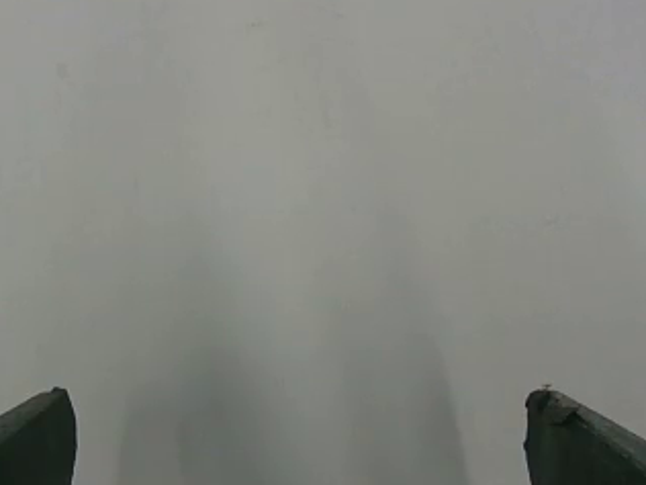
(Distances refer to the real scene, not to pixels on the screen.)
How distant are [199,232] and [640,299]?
0.118m

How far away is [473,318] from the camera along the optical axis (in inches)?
8.02

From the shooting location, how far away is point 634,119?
239mm

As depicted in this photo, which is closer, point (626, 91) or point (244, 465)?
point (244, 465)

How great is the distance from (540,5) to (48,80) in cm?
14.7

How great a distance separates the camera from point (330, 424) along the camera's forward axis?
186 millimetres

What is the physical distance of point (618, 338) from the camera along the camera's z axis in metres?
0.208

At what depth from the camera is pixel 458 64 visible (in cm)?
23.7

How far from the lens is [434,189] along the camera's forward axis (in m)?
0.218

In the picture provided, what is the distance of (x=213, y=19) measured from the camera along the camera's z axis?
23.0cm

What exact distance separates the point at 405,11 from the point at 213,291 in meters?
0.105

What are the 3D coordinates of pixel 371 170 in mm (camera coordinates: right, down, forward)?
(13, -19, 217)

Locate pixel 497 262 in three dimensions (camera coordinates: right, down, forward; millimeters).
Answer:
(46, 6, 212)

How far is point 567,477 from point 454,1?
0.537 feet

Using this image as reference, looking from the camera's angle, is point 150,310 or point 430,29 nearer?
point 150,310

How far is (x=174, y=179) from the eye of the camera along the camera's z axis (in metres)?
0.207

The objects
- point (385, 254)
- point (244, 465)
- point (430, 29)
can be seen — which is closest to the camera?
point (244, 465)

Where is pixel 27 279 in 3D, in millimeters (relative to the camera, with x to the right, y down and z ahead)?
(-71, 9, 189)

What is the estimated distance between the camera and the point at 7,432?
115mm

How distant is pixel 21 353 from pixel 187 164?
6.3cm

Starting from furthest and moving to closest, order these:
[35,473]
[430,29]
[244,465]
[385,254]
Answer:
[430,29]
[385,254]
[244,465]
[35,473]

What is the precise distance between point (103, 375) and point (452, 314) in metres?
0.087
